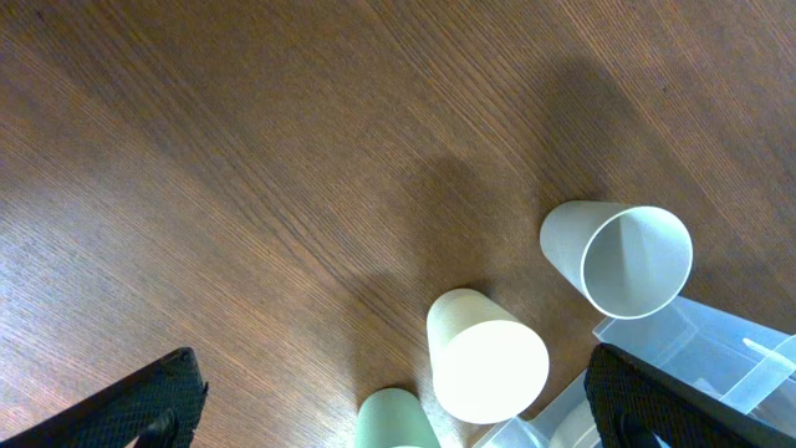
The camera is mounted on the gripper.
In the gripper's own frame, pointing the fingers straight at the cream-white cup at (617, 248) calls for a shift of 17.4cm to the right and 8.5cm down.
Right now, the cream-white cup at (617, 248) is 28.5cm from the gripper tips.
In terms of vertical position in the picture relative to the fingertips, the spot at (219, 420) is further down.
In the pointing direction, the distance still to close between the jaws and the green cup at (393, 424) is 13.0cm.
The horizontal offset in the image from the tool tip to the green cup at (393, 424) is 0.4cm to the left.
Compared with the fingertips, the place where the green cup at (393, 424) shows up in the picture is lower.
